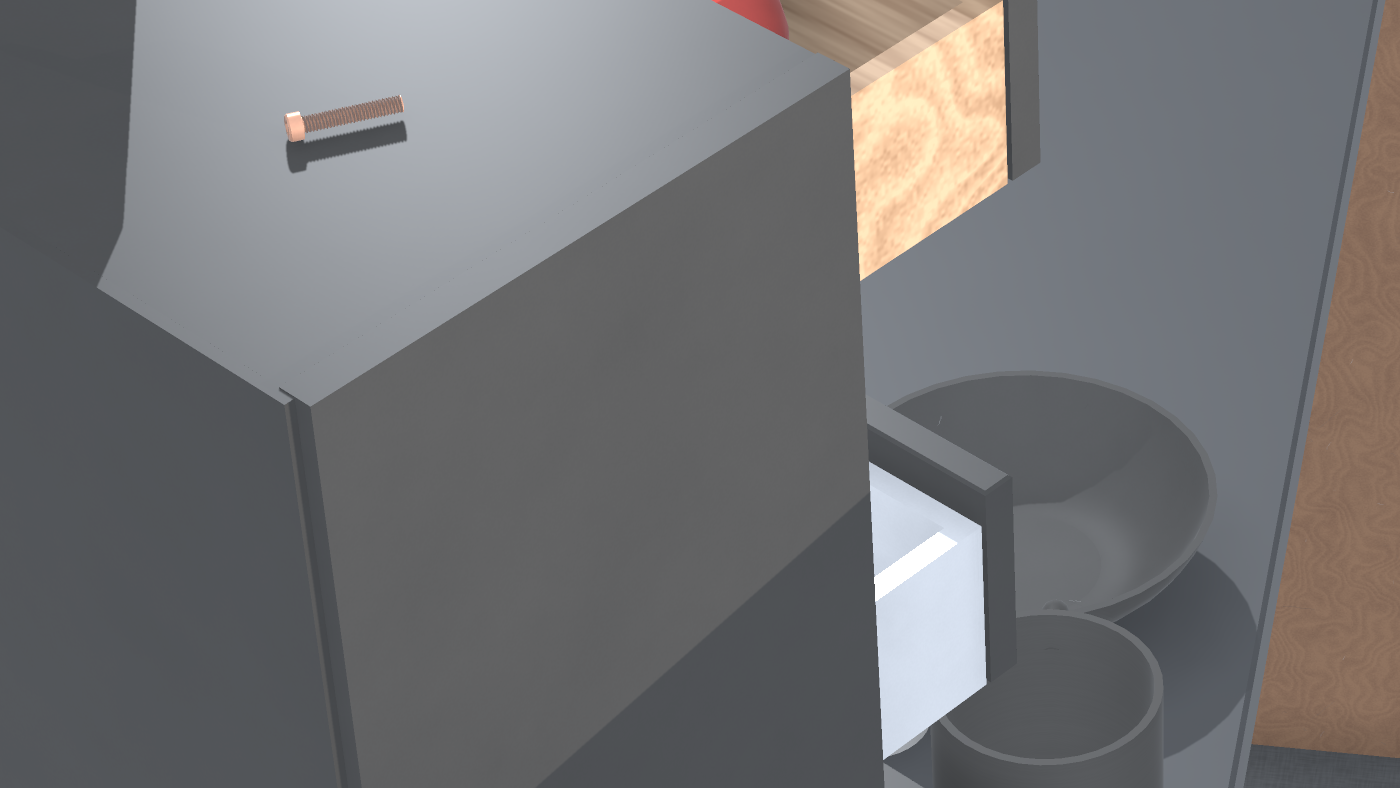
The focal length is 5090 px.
**Can you tell how far the mug seen at column 1059, row 712 is from the camera? I need it in metres.**
Approx. 1.79 m

**From the camera, how far is the spot at column 1019, row 396? I need it in metres.**
Approx. 1.96 m

**Is the bolt seen at column 339, row 116 more distant from the camera than 0.7 m? Reply YES or NO.**
YES

**At what distance from the camera does the spot at column 613, row 153 appear? I need it in metres.**
Approx. 1.34 m

**How far back from the lens is the spot at column 140, row 365? I need it in metres.**
Approx. 1.31 m

**How much distance lies between the spot at column 1019, row 396 and the mug seen at column 1059, row 712, point to point? I need it in metres.**
Approx. 0.21 m

**How far does the camera sit from the spot at column 1039, row 729? I need it in metres.**
Approx. 1.79 m

**What is the distance between the camera and the spot at column 1081, row 436? I need it in metres.**
Approx. 1.96 m

